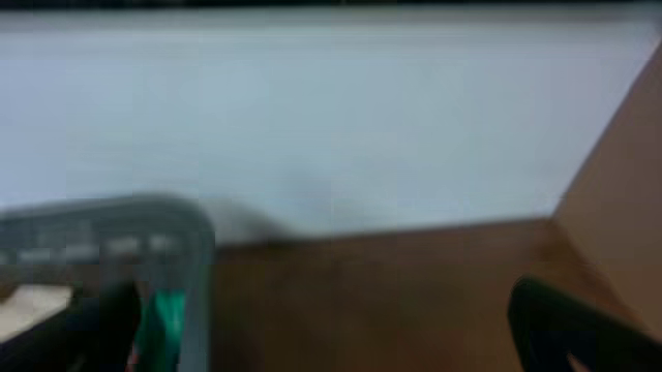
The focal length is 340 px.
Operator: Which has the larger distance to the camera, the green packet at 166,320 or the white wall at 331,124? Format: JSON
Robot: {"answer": "white wall"}
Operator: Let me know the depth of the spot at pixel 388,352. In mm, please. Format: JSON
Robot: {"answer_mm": 471}
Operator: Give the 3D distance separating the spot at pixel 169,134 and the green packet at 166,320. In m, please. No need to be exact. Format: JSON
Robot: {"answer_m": 0.26}
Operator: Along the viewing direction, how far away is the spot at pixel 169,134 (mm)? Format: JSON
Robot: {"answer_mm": 471}
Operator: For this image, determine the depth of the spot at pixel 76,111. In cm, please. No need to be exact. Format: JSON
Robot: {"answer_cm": 43}
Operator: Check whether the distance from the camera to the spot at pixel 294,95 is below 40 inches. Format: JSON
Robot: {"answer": true}
